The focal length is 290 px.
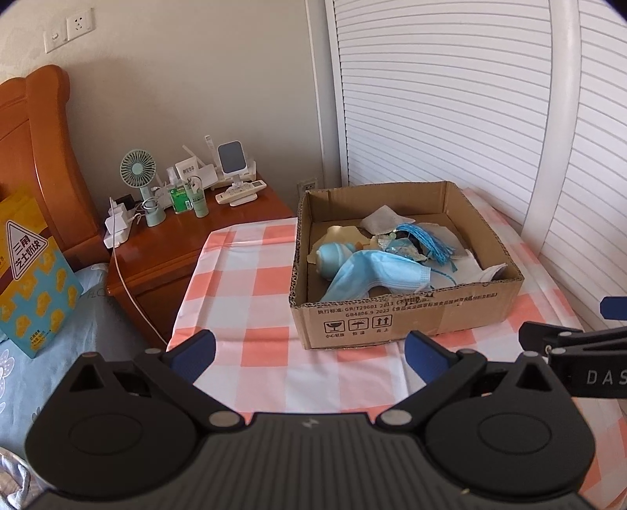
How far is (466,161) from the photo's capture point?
536mm

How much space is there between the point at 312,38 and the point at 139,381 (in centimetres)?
103.0

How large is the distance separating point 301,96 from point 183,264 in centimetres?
68.5

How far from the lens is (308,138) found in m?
0.98

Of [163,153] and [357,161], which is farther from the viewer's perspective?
[357,161]

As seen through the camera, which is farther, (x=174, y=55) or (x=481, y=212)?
(x=174, y=55)

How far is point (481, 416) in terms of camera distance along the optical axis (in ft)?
0.17

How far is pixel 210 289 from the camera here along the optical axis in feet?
1.34

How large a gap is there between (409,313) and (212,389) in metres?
0.23

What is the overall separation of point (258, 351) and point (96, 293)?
50.1 cm

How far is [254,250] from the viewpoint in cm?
47.3

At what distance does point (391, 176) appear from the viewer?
0.81 metres

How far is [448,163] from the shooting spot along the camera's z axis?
587 millimetres

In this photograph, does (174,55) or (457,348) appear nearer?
(457,348)

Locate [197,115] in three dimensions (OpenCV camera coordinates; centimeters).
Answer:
(-35.0, -45.9, 78.1)

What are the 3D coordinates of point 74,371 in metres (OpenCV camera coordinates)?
(-0.072, 0.033, 0.062)

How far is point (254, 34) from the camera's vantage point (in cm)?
69.2

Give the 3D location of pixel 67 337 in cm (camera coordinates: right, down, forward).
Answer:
(-52.3, 16.2, 45.1)

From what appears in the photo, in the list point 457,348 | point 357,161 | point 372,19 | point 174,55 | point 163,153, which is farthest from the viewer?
point 357,161

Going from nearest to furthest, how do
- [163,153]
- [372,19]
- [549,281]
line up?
[549,281], [372,19], [163,153]

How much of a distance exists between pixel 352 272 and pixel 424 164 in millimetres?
490

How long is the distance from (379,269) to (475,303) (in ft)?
0.39

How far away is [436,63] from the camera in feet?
1.56
